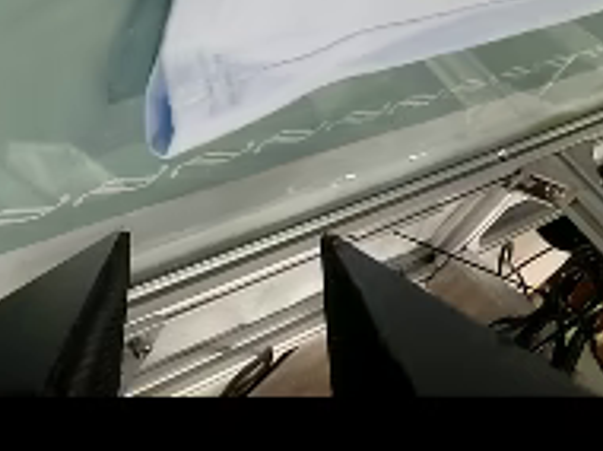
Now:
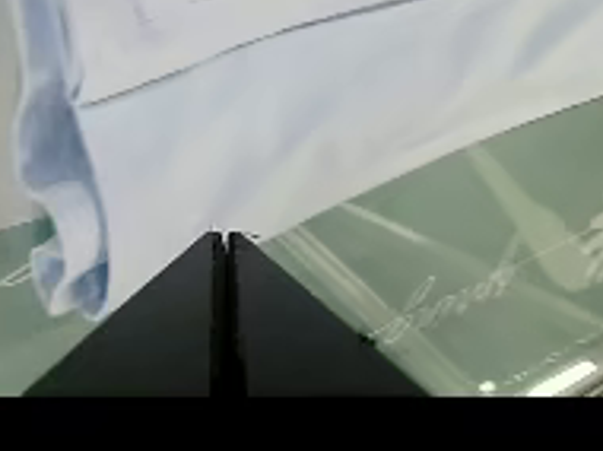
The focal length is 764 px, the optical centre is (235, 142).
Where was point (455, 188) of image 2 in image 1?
out of view
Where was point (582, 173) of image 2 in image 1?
out of view
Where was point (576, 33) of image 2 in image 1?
out of view
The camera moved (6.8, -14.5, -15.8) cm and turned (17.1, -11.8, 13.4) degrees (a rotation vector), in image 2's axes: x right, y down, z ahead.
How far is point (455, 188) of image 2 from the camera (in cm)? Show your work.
Match in image 1: out of view, so can't triangulate
Depth ≈ 38.4 cm
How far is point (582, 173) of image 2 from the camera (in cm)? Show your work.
Match in image 1: out of view, so can't triangulate
Depth ≈ 44.6 cm
